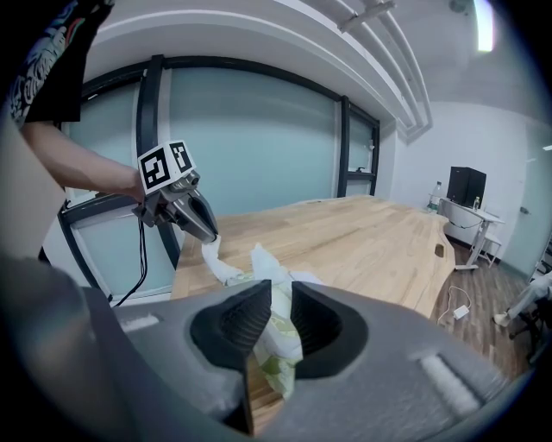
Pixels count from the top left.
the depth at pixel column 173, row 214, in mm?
about 194 millimetres
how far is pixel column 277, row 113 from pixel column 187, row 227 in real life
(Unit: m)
about 1.123 metres
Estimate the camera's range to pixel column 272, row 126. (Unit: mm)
about 925 millimetres
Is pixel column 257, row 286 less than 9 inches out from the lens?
yes
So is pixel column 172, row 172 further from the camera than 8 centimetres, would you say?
yes
